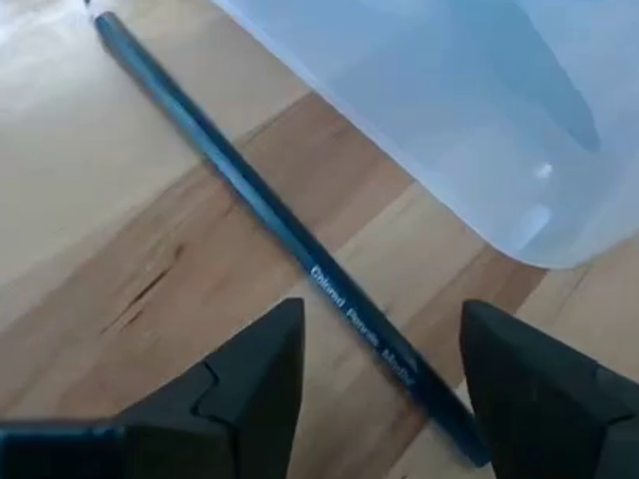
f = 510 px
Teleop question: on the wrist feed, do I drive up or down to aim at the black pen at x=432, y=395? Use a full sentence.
In the gripper's camera frame, the direction toward the black pen at x=432, y=395 is down.
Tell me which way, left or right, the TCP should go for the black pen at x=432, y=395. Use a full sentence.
To line up with the black pen at x=432, y=395, the gripper must shift right.
